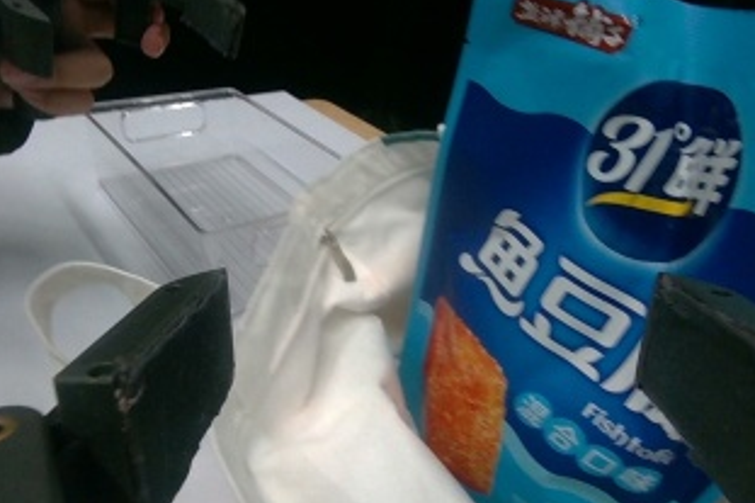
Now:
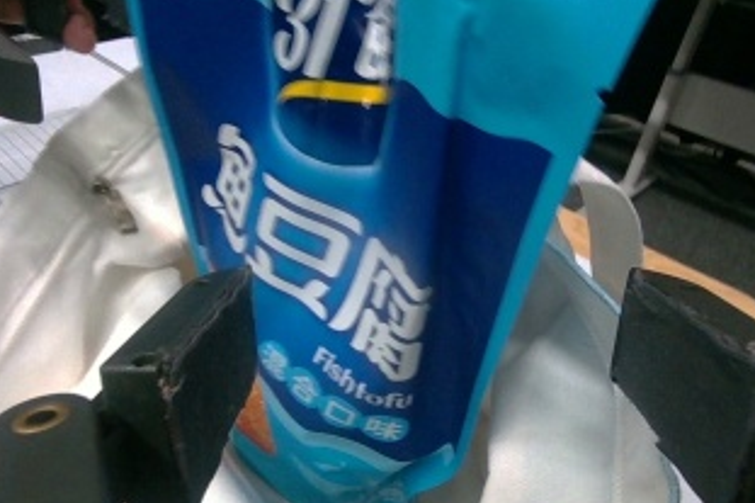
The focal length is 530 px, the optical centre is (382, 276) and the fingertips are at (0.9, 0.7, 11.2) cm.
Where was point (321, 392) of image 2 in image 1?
[585, 442]
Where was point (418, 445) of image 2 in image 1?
[658, 500]
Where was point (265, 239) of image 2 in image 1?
[549, 308]
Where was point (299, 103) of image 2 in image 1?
[610, 208]
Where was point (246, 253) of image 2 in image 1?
[521, 318]
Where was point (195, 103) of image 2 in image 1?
[480, 189]
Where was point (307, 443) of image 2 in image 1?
[545, 485]
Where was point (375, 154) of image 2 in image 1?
[676, 256]
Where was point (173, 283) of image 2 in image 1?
[379, 328]
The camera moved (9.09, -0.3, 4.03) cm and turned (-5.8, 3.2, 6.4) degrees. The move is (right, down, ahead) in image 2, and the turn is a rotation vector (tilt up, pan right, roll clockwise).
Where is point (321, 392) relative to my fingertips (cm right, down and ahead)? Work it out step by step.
Same point in image 1: (585, 442)
Lens distortion: small
Corrected for the turn = (585, 442) rotated by (5.8, -3.2, -6.4) degrees = (561, 361)
Shift in x = 561 - 321 = 240 px
Pixels from centre = 561 - 382 = 179 px
Depth = (focal length * move right - pixels from centre * move ahead) / shift = (530 * 9.09 - 179 * 4.03) / 240 = (4817.7 - 721.37) / 240 = 4096.33 / 240 = 17.1 cm
Right of the camera = (x - centre x) * depth / focal length = (321 - 382) * 17.1 / 530 = -2.0 cm
Down from the camera = (y - centre y) * depth / focal length = (392 - 276) * 17.1 / 530 = 3.7 cm
From the fingertips = (right, down, depth) - fingertips = (-2.0, 3.7, 17.1) - (0.9, 0.7, 11.2) = (-2.9, 3.0, 5.9) cm
Between the fingers? no
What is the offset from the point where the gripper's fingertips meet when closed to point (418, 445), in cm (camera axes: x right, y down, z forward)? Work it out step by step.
Same point in image 1: (658, 500)
Lens distortion: small
Corrected for the turn = (658, 500) rotated by (5.8, -3.2, -6.4) degrees = (632, 406)
Shift in x = 632 - 418 = 214 px
Pixels from centre = 632 - 382 = 250 px
Depth = (focal length * move right - pixels from centre * move ahead) / shift = (530 * 9.09 - 250 * 4.03) / 214 = (4817.7 - 1007.5) / 214 = 3810.2 / 214 = 17.8 cm
Right of the camera = (x - centre x) * depth / focal length = (418 - 382) * 17.8 / 530 = 1.2 cm
Down from the camera = (y - centre y) * depth / focal length = (445 - 276) * 17.8 / 530 = 5.7 cm
From the fingertips = (right, down, depth) - fingertips = (1.2, 5.7, 17.8) - (0.9, 0.7, 11.2) = (0.3, 5.0, 6.6) cm
Between the fingers? no
